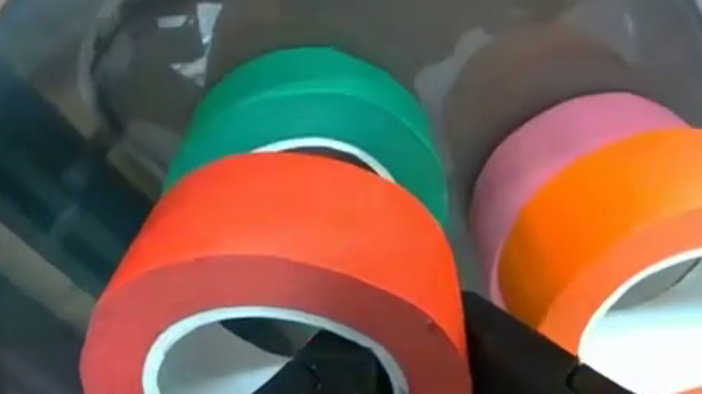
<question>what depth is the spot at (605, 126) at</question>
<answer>The camera is 12.1 cm from the spot at (605, 126).</answer>
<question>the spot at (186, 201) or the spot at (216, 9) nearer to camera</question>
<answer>Going with the spot at (186, 201).</answer>
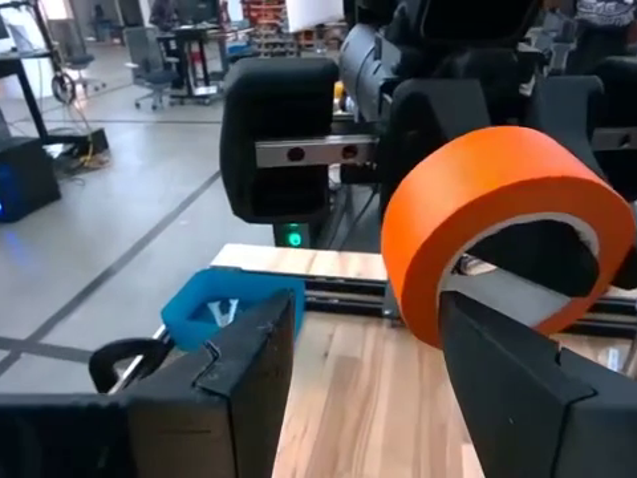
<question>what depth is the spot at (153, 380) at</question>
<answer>The camera is 6.3 cm from the spot at (153, 380).</answer>
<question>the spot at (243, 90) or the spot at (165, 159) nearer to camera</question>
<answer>Going with the spot at (243, 90).</answer>
